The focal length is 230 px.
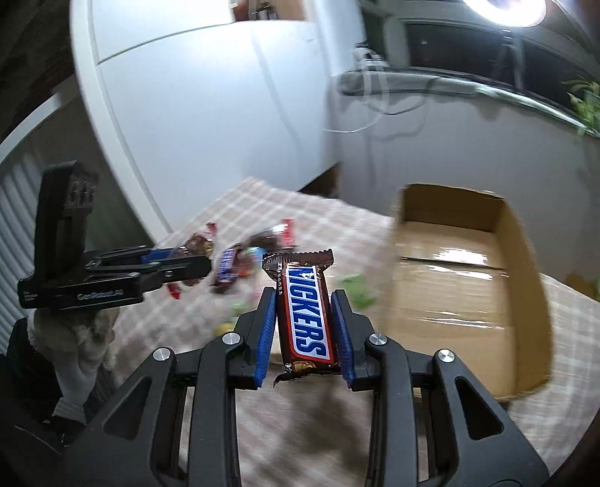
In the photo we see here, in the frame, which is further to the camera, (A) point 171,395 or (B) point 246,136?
(B) point 246,136

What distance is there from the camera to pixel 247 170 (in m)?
0.526

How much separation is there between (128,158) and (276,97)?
1.244ft

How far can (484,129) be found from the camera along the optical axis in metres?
0.395

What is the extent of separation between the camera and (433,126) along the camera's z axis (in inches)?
19.56

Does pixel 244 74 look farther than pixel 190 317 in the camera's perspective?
Yes

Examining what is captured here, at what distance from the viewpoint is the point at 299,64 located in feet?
1.660

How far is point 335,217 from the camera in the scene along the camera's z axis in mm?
350

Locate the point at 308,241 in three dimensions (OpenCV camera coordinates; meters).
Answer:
(0.010, 0.007, 0.324)

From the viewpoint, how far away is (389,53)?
0.890 metres

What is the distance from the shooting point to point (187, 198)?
1.419 ft

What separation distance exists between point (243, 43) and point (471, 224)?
570mm

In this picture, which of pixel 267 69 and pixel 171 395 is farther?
pixel 267 69

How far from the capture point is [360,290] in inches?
9.63

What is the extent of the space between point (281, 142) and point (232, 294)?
1.432 feet

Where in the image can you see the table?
(308, 441)

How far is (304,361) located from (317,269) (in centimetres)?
5.7

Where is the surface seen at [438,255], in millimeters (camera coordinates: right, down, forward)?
(170, 23, 250)

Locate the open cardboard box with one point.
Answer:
(461, 299)
